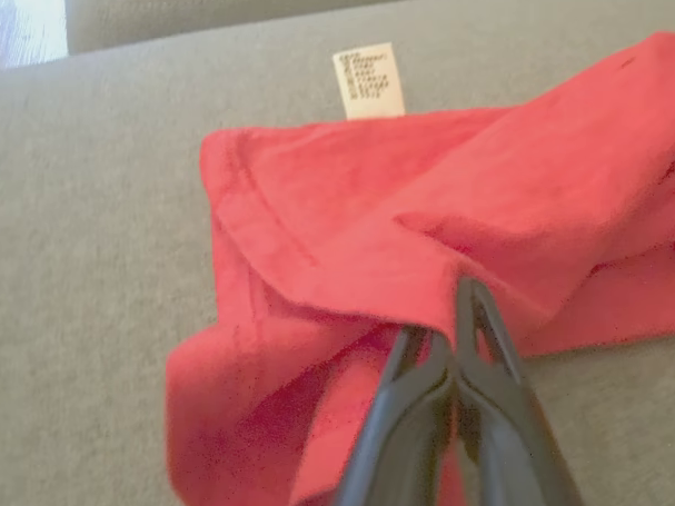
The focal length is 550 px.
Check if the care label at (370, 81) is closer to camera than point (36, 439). nope
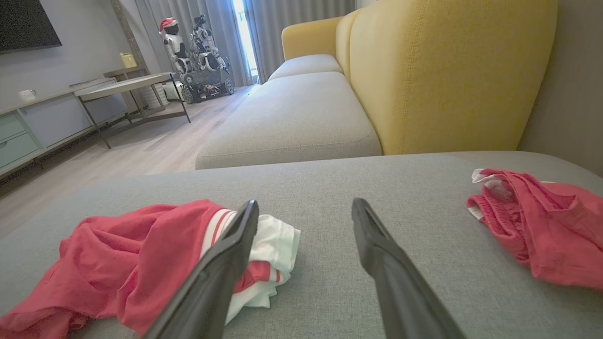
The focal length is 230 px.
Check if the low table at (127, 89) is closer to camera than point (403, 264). nope
